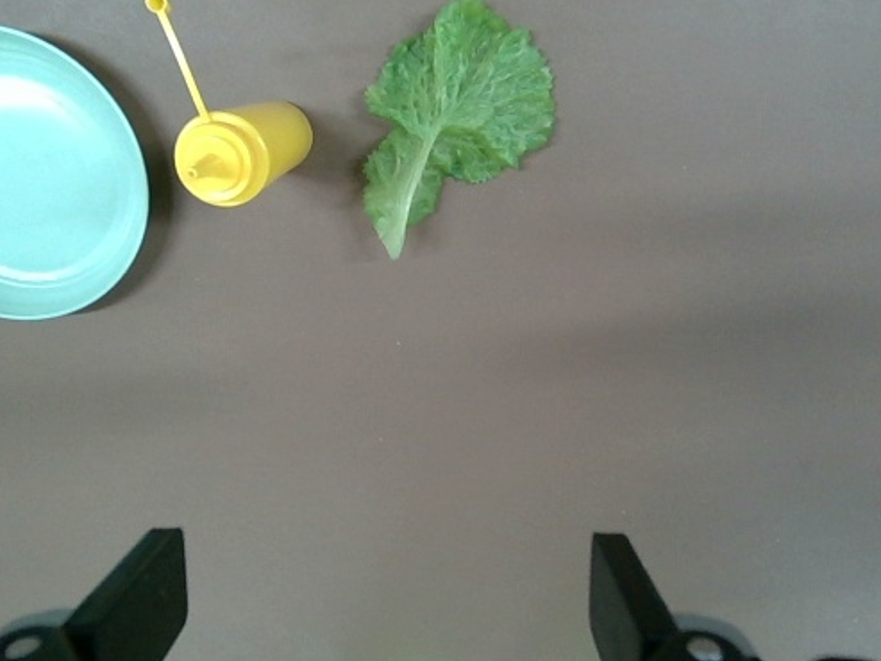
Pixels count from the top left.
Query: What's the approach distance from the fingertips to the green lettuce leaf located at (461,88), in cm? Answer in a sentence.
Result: In the gripper's forward direction, the gap from the tips to the green lettuce leaf located at (461,88) measures 30.9 centimetres.
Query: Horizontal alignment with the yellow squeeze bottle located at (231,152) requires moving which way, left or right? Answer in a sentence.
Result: Compared with the jaws, the yellow squeeze bottle located at (231,152) is off to the left.
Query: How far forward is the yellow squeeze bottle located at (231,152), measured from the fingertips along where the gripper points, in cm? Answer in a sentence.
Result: For the fingertips to be even with the yellow squeeze bottle located at (231,152), the arm must advance 18.5 centimetres.
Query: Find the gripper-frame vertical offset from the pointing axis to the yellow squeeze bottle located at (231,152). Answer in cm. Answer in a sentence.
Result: The TCP, moving up or down in the gripper frame to center on the yellow squeeze bottle located at (231,152), needs to go 10.9 centimetres up.
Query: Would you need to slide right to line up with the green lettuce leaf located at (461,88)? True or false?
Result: True
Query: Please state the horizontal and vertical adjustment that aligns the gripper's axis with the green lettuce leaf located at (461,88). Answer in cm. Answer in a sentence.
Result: The in-plane displacement from the gripper axis to the green lettuce leaf located at (461,88) amounts to 2.8 centimetres right and 16.2 centimetres up.
